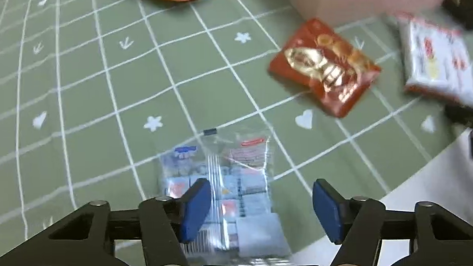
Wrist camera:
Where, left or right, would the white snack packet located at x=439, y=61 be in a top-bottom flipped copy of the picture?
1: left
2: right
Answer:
2
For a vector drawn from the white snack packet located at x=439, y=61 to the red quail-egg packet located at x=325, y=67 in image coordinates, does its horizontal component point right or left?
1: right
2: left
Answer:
2
